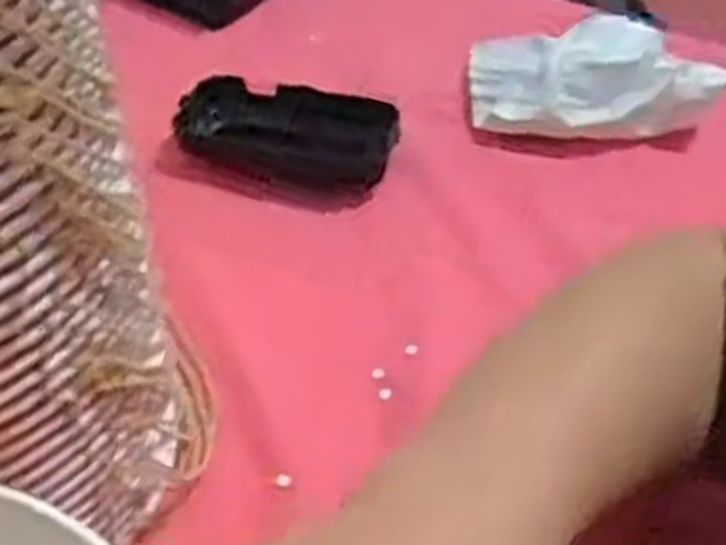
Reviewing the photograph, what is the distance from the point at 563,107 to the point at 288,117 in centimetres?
14.1

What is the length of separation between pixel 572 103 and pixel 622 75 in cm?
2.8

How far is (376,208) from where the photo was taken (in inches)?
23.61

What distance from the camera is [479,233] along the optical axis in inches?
24.31

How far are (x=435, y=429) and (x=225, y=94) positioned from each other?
31.8 centimetres

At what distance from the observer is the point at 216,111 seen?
603 millimetres

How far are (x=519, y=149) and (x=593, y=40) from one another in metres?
0.074

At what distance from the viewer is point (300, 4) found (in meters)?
0.691

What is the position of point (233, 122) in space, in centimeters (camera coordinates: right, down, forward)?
(-6.6, -7.6, 60.3)

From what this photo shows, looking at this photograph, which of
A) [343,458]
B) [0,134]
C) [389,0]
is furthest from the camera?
[389,0]

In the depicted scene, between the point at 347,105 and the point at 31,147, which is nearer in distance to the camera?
the point at 31,147

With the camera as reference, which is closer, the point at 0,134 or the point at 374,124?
the point at 0,134

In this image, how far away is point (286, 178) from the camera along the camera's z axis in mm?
598

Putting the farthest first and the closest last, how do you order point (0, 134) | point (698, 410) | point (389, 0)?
point (389, 0) → point (698, 410) → point (0, 134)

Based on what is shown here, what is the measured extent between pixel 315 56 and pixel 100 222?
0.385 m

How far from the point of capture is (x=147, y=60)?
2.401ft

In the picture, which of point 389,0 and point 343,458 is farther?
point 389,0

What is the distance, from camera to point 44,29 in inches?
11.69

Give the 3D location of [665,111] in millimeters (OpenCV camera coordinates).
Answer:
(154, -82, 611)

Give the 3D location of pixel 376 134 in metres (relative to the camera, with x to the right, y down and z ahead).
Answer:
(0.006, -0.069, 0.593)

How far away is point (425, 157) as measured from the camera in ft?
1.973

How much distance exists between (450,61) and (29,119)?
43.5 cm

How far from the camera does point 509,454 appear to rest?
323 millimetres
